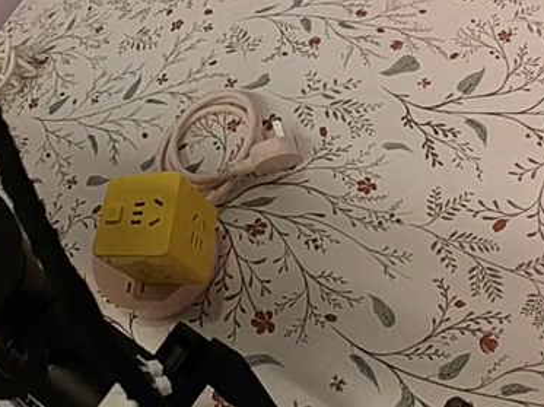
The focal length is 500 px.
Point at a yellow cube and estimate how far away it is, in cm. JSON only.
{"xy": [158, 228], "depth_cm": 30.5}
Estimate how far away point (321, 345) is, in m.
0.314
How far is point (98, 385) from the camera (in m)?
0.208
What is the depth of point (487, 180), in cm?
31.5
